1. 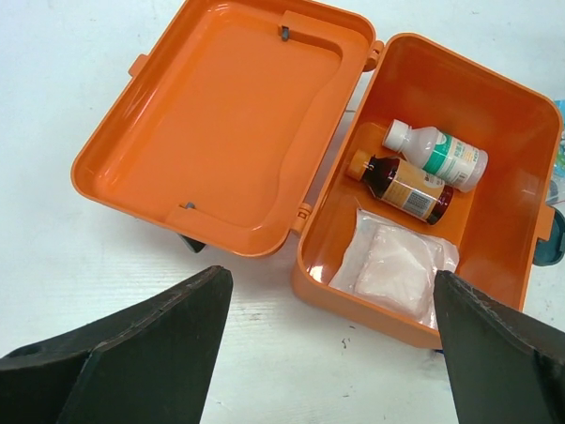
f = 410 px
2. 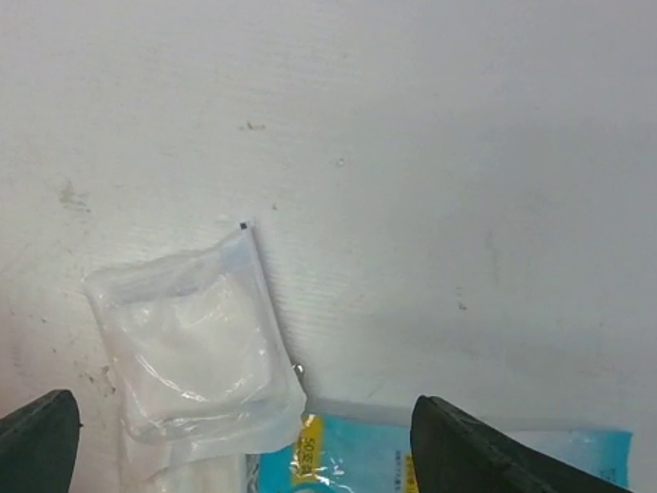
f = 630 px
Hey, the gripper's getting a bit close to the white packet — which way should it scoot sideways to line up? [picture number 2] left
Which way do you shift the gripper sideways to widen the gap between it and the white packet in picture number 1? left
